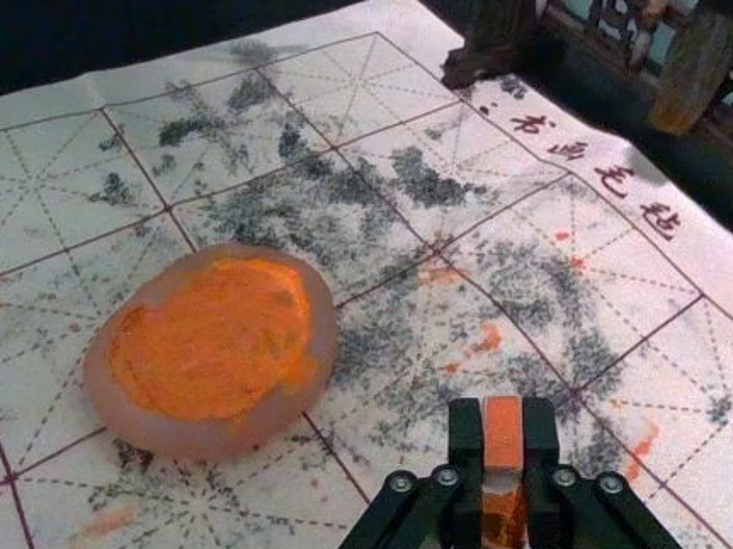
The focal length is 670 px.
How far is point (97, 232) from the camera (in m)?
0.327
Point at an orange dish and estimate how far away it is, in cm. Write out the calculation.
Pixel: (213, 357)
Edge pixels: (112, 431), (321, 278)
Size in the image = √((321 − 112)² + (431 − 278)²) = 259 px
Real size ≈ 10.0 cm
Depth = focal length × real size ÷ size in the image = 670 × 10.0 ÷ 259 = 25.9 cm
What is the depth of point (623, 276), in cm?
34.2
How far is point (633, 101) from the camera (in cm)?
46.3
